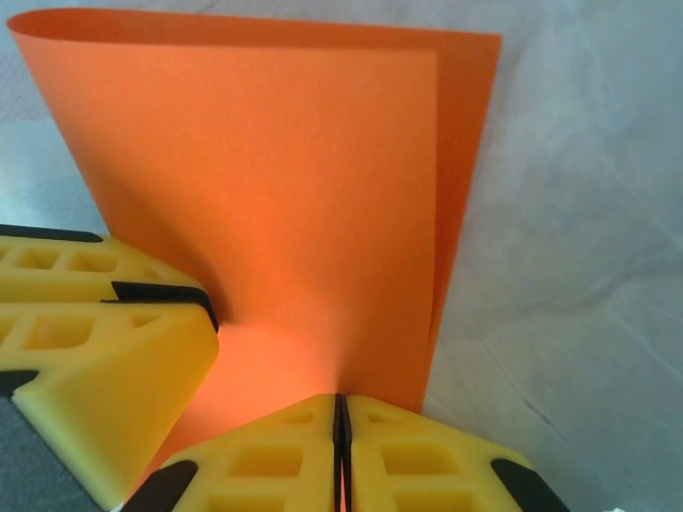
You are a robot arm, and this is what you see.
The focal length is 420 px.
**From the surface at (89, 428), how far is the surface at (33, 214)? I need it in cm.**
Approximately 12.2 cm.

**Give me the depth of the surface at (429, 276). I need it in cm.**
Approximately 6.7 cm.

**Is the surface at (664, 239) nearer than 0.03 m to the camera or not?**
No.

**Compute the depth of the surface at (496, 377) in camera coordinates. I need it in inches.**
Approximately 2.6 in.

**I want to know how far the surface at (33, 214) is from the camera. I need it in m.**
Approximately 0.160 m.

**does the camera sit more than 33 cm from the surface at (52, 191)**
No.

